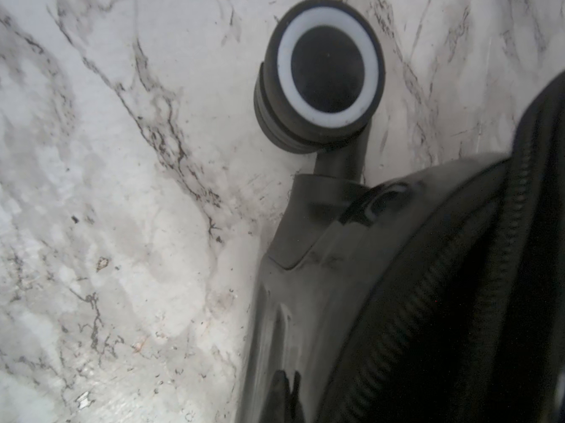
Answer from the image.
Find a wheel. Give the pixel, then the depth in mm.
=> (322, 74), 114 mm
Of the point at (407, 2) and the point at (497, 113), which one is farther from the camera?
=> the point at (497, 113)
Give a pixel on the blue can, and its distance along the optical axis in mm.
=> I don't see the blue can anywhere in the frame.
